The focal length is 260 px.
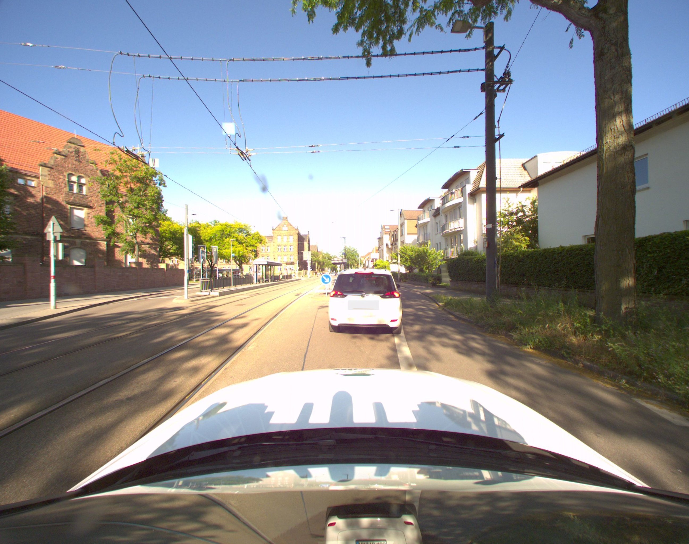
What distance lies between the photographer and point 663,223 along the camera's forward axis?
10441 millimetres

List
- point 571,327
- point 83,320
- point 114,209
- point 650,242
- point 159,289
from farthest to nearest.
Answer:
point 114,209 > point 159,289 > point 83,320 > point 650,242 > point 571,327

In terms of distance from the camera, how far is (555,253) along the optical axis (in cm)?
970

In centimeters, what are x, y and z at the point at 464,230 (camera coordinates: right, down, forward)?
(1137, -386, 2537)

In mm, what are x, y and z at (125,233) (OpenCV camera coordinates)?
(-28429, -4676, 32809)

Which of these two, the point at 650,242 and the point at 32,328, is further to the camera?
the point at 32,328

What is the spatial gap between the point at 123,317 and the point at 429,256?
85.2ft

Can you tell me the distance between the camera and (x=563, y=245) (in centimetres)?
973

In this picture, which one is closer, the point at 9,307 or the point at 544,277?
the point at 544,277

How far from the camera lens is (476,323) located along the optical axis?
741 cm

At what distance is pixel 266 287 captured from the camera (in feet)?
91.0

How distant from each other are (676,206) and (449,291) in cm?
1013

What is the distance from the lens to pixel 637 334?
404cm

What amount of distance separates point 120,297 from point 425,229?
3371cm

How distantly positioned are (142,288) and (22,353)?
963 inches

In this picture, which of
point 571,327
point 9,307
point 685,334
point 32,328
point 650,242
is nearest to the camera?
point 685,334

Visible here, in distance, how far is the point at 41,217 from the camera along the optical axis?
1125 inches

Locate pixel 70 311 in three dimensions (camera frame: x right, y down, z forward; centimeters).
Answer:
(-1205, 175, 1113)

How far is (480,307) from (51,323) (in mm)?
14064

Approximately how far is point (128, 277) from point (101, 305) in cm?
1220

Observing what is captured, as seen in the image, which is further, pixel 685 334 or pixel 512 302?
pixel 512 302

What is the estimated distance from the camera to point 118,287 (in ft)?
73.9

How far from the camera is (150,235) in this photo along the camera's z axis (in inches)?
1487
